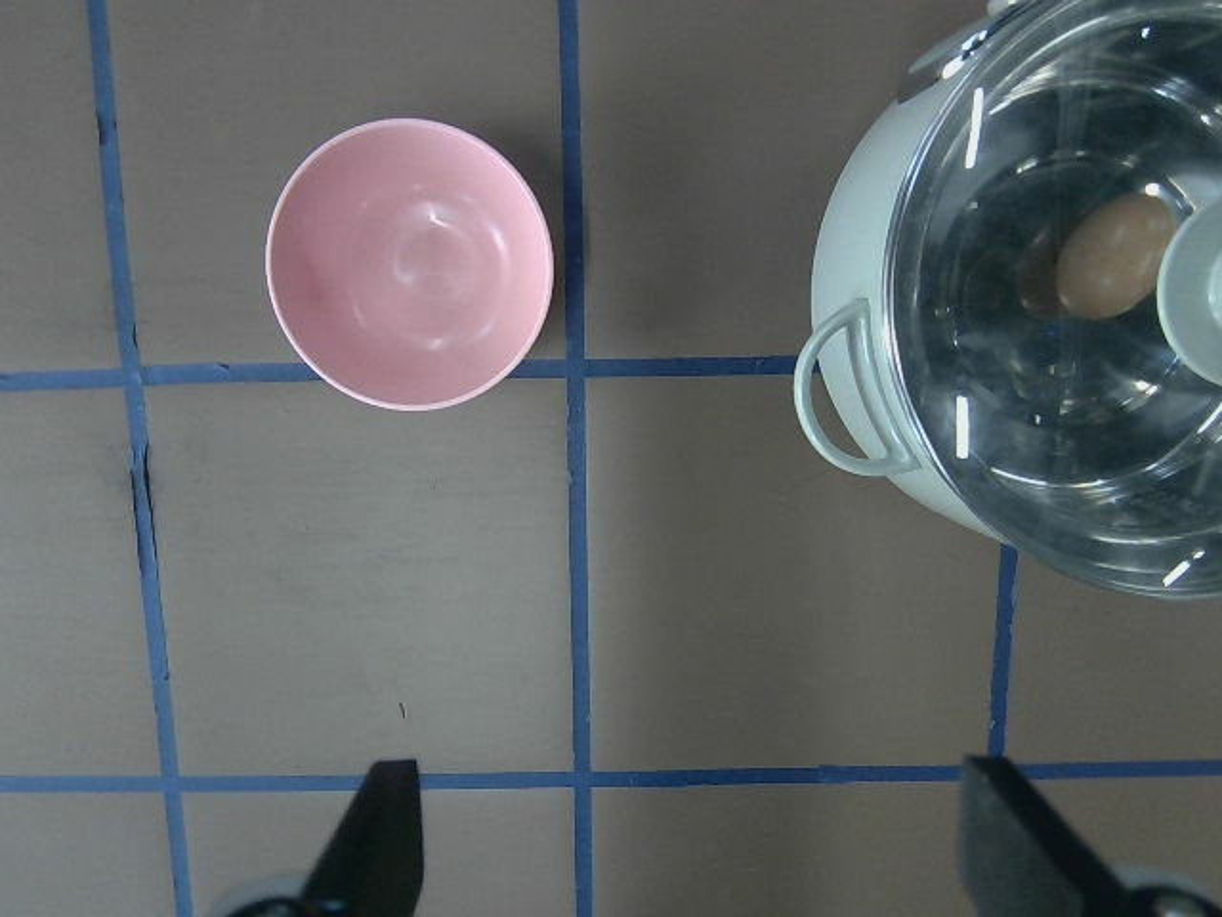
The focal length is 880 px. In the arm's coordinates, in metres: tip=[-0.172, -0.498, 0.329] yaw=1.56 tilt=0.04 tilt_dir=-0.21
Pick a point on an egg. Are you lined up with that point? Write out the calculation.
Egg: pixel (1110, 258)
Spot straight below the gripper: (643, 478)
Offset right in the image ≈ 0.209 m
Offset up in the image ≈ 0.112 m
Image right, in the arm's axes = (cos(yaw), sin(yaw)) = (cos(1.56), sin(1.56)) = (0.011, 1.000)
Image up, in the arm's axes = (-sin(yaw), cos(yaw)) = (-1.000, 0.011)
Move = offset right × image right + offset up × image up = 0.209 × (0.011, 1.000) + 0.112 × (-1.000, 0.011) = (-0.110, 0.210) m
New position = tip + move = (-0.172, -0.498) + (-0.110, 0.210) = (-0.282, -0.288) m
Distance to move = √((-0.110)² + 0.210²) = 0.237 m
Lined up (within 0.02 m)? 0.237 ≥ 0.02, so no
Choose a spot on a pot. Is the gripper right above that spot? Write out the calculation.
Pot: pixel (1016, 342)
Spot straight below the gripper: (643, 478)
Offset right in the image ≈ 0.180 m
Offset up in the image ≈ 0.074 m
Image right, in the arm's axes = (cos(yaw), sin(yaw)) = (cos(1.56), sin(1.56)) = (0.011, 1.000)
Image up, in the arm's axes = (-sin(yaw), cos(yaw)) = (-1.000, 0.011)
Move = offset right × image right + offset up × image up = 0.180 × (0.011, 1.000) + 0.074 × (-1.000, 0.011) = (-0.072, 0.181) m
New position = tip + move = (-0.172, -0.498) + (-0.072, 0.181) = (-0.244, -0.317) m
Distance to move = √((-0.072)² + 0.181²) = 0.195 m
Lined up (within 0.02 m)? 0.195 ≥ 0.02, so no
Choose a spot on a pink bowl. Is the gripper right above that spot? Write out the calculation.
Pink bowl: pixel (409, 247)
Spot straight below the gripper: (643, 478)
Offset right in the image ≈ -0.121 m
Offset up in the image ≈ 0.125 m
Image right, in the arm's axes = (cos(yaw), sin(yaw)) = (cos(1.56), sin(1.56)) = (0.011, 1.000)
Image up, in the arm's axes = (-sin(yaw), cos(yaw)) = (-1.000, 0.011)
Move = offset right × image right + offset up × image up = -0.121 × (0.011, 1.000) + 0.125 × (-1.000, 0.011) = (-0.126, -0.120) m
New position = tip + move = (-0.172, -0.498) + (-0.126, -0.120) = (-0.298, -0.618) m
Distance to move = √((-0.126)² + (-0.120)²) = 0.174 m
Lined up (within 0.02 m)? 0.174 ≥ 0.02, so no
